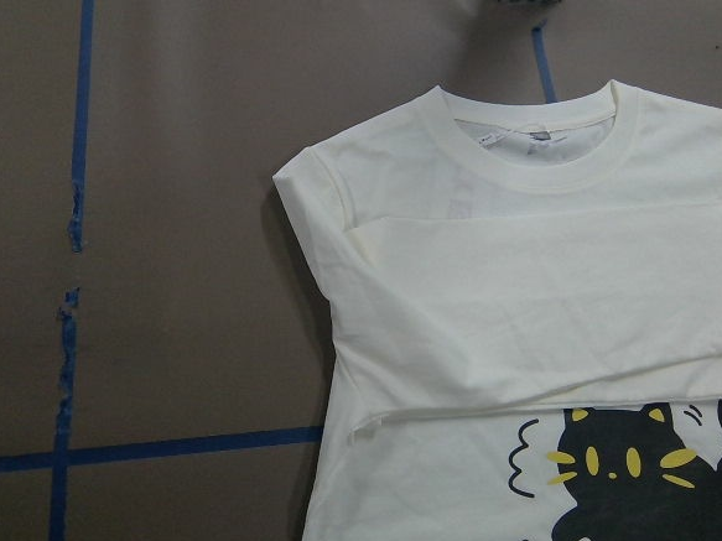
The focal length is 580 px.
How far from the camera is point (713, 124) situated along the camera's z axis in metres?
0.529

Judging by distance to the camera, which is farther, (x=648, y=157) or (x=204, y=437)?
(x=648, y=157)

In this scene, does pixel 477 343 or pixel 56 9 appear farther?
pixel 56 9

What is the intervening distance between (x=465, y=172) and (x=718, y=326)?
23.2cm

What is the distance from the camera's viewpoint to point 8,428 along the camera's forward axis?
36.9 cm

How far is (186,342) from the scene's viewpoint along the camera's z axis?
402 millimetres

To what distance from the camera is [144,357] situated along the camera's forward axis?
39.5 cm

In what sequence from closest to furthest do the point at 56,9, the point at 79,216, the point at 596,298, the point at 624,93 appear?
the point at 79,216
the point at 596,298
the point at 56,9
the point at 624,93

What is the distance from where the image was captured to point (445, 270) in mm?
445

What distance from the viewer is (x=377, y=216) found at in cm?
45.4

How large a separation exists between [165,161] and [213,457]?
227mm

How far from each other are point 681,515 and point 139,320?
15.82 inches

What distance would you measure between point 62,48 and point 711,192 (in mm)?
563

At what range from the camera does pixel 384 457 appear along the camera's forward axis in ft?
1.284

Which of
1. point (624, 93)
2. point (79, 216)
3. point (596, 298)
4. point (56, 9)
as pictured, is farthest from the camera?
point (624, 93)

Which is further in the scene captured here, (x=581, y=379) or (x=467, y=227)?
(x=467, y=227)

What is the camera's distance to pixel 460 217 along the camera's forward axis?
46.2 centimetres

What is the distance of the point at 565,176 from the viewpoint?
48.9 cm

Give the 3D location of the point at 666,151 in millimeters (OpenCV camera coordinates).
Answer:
(269, -105, 512)

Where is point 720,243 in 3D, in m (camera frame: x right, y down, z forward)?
(0.300, -0.023, 0.486)

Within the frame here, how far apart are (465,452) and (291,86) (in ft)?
1.057

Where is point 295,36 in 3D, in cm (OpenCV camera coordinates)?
(-5.7, -20.5, 50.3)

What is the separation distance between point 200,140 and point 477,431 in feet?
1.004
